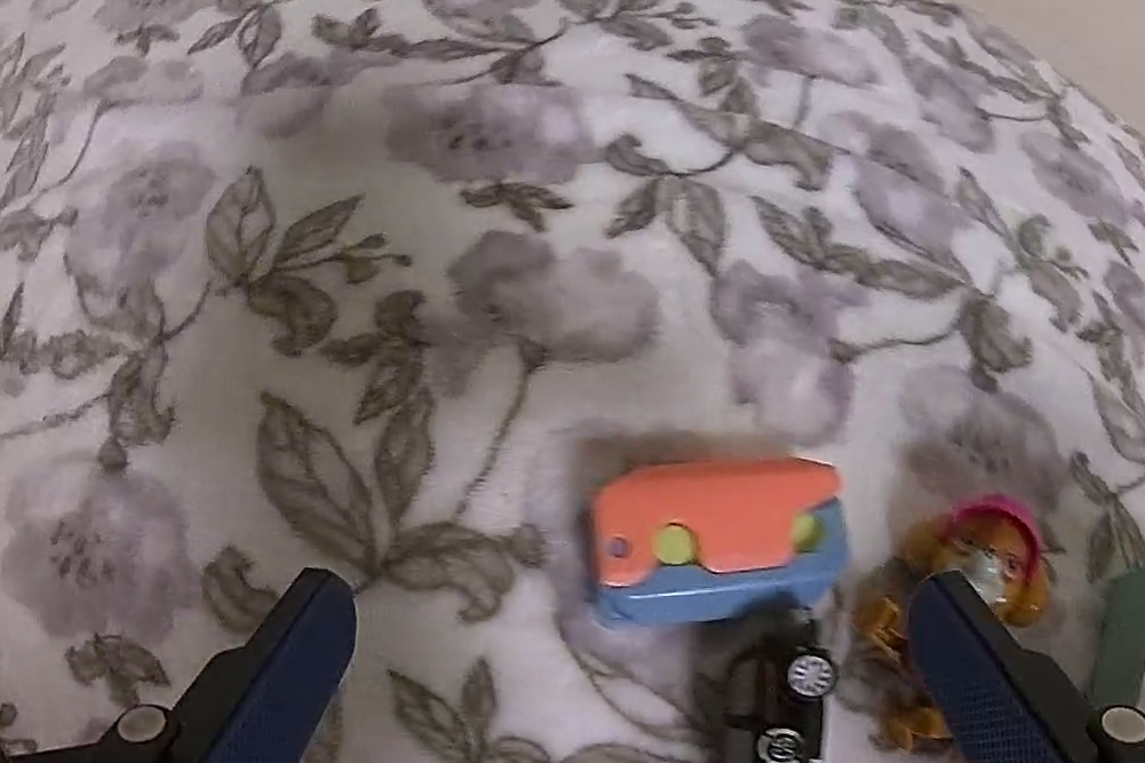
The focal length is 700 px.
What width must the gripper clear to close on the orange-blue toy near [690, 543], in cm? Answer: 4.1 cm.
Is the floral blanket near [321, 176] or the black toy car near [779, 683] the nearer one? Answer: The black toy car.
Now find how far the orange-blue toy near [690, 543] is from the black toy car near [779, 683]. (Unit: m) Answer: 0.042 m.
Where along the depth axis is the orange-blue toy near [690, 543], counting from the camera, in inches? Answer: 6.9 in.
